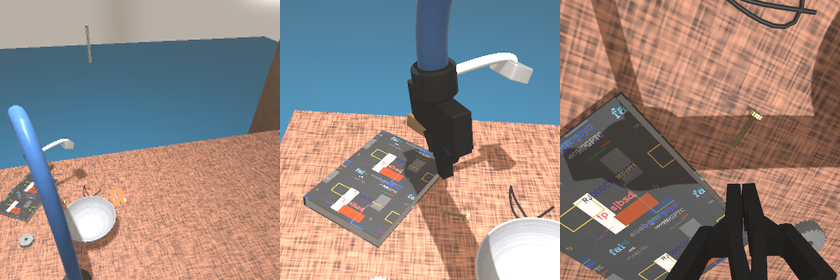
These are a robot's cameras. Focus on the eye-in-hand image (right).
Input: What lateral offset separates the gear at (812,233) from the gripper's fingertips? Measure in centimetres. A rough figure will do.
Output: 10 centimetres right
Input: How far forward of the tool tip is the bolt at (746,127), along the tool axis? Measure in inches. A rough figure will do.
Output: 3 inches
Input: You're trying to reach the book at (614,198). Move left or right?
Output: Left
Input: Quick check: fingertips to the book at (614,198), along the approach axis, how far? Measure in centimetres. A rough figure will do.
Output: 4 centimetres
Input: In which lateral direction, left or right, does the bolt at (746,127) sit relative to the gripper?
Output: Right
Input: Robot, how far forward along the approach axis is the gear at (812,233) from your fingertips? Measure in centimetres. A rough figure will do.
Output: 7 centimetres
